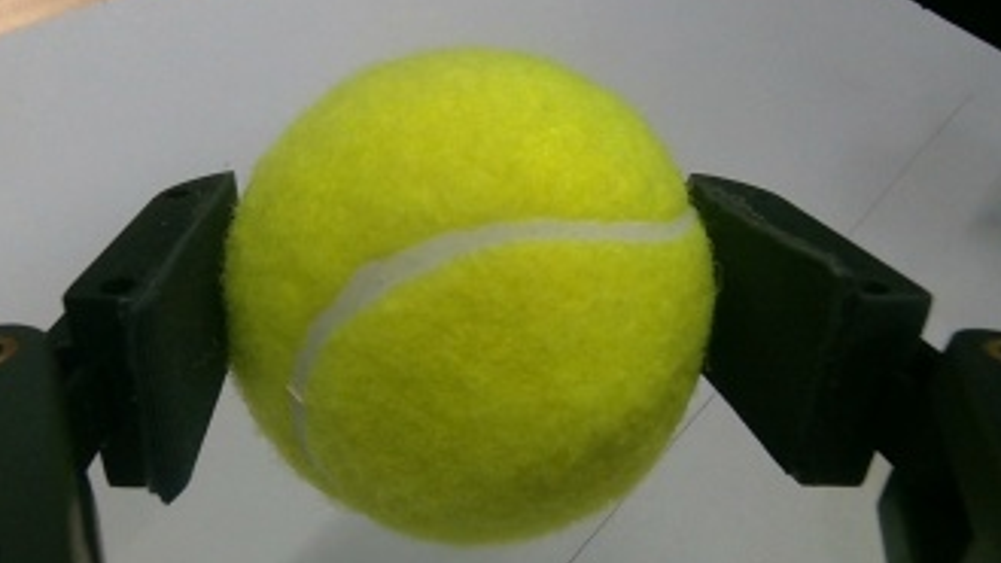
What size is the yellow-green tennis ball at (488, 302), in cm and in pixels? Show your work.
True size ~ 6.7 cm
Opposite edges: (251, 184), (686, 402)
Size in the image = sqrt((686 - 251)**2 + (402 - 184)**2) = 487 px
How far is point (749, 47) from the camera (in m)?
0.36
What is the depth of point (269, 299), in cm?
8.8
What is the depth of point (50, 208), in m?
0.23
